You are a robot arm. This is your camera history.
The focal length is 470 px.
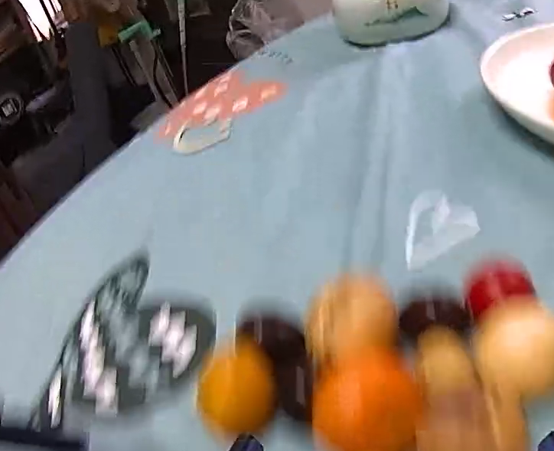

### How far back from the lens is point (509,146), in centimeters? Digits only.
28.9

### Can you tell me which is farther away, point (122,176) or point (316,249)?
point (122,176)

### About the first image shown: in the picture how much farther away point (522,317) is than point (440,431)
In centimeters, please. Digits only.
2.1

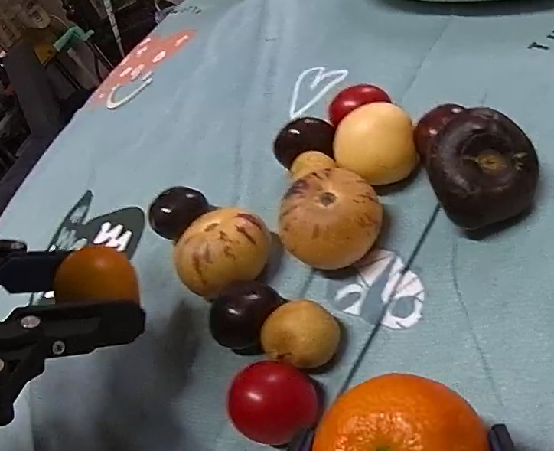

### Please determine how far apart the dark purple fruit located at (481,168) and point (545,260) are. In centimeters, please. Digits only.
4.2

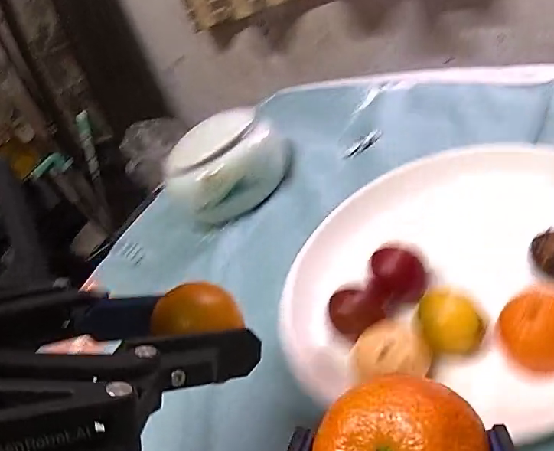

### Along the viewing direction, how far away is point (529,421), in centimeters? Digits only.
18.3

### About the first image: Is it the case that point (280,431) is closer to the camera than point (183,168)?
Yep

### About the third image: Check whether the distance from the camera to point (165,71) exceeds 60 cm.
Yep

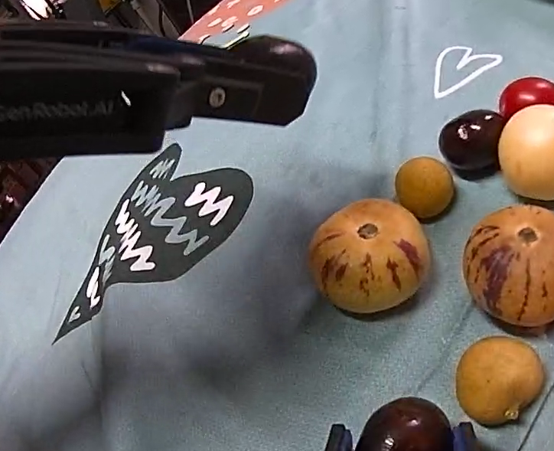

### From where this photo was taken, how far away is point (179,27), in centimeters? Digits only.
189.7

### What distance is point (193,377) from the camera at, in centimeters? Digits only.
20.4

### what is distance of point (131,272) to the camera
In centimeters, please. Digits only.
27.3

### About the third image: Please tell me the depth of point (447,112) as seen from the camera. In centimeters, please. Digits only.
47.5

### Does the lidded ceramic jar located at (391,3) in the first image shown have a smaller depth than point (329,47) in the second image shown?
Nope

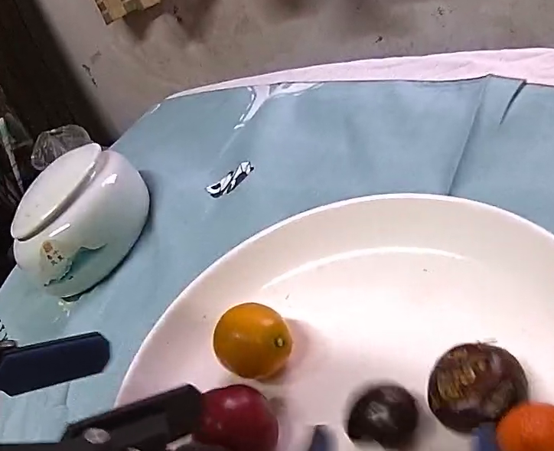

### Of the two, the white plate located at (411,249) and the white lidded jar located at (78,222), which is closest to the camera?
white plate

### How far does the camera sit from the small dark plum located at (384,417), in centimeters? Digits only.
16.6

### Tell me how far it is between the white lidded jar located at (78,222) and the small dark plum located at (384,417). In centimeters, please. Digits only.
28.5

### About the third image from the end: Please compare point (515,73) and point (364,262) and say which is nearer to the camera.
point (364,262)

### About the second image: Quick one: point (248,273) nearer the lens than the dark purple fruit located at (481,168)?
Nope

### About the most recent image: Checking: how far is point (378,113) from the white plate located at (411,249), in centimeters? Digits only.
16.7

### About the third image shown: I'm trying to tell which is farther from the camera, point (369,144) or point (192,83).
point (192,83)

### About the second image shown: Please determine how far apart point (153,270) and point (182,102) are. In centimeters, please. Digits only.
18.1

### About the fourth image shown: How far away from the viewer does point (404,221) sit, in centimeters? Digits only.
16.6

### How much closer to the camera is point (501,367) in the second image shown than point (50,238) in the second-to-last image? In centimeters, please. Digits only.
25.3

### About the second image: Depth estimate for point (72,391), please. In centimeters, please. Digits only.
24.3

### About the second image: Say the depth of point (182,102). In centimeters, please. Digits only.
39.2

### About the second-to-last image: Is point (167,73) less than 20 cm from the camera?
Yep

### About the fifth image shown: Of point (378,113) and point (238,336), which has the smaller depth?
point (238,336)

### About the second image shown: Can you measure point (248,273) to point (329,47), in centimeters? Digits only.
19.8

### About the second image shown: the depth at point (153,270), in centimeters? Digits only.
26.6

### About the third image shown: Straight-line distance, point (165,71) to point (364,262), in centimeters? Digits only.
147.1

